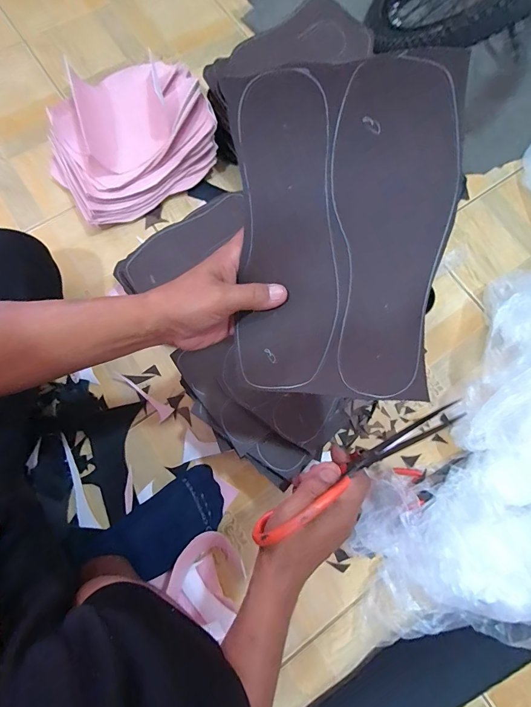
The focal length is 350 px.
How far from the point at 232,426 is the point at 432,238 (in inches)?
11.73

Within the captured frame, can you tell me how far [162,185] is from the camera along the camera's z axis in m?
0.61

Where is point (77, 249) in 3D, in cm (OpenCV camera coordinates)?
(-32.6, -18.0, 60.5)

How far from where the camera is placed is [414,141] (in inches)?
9.88

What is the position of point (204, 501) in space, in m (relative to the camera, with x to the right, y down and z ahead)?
(-0.088, 0.213, 0.502)

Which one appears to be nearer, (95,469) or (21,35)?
(95,469)

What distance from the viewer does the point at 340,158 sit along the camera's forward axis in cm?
26.4

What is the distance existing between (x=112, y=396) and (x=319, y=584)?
16.86 inches

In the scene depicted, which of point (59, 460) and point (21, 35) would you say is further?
point (21, 35)

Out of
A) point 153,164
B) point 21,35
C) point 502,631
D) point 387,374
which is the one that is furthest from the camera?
point 21,35

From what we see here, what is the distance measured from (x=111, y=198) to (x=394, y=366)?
0.55 m

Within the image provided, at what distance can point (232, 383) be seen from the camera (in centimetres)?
44.8

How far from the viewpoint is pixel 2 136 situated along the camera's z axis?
653 mm

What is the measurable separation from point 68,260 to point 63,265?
1.4 cm

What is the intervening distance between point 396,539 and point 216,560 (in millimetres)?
259

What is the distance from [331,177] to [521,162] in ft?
2.19

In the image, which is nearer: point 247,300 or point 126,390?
point 247,300

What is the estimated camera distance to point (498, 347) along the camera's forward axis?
0.51 m

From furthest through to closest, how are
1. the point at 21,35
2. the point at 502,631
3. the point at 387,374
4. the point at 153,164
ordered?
the point at 21,35
the point at 153,164
the point at 502,631
the point at 387,374

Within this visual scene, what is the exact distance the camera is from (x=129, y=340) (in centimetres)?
30.7

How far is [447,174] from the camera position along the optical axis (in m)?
0.25

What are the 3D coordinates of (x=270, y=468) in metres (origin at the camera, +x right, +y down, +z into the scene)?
(0.006, 0.142, 0.431)

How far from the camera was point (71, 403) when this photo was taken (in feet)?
1.78
